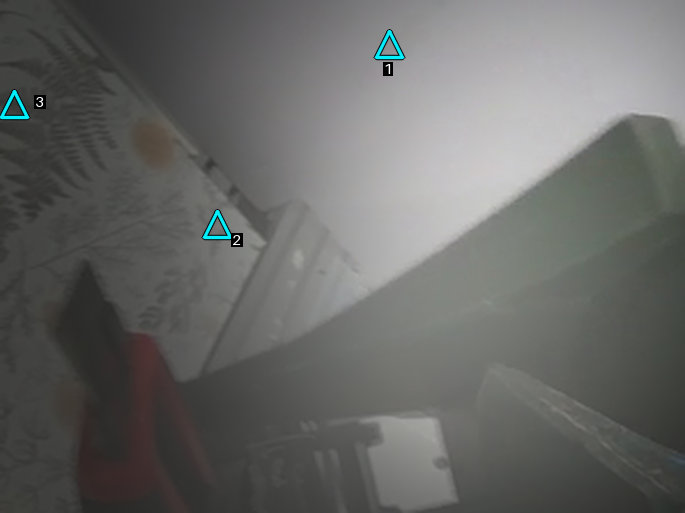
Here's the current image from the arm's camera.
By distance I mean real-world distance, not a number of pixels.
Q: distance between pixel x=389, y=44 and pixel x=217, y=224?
0.185 metres

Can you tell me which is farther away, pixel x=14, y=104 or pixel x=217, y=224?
pixel x=217, y=224

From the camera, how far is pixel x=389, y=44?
0.643 metres

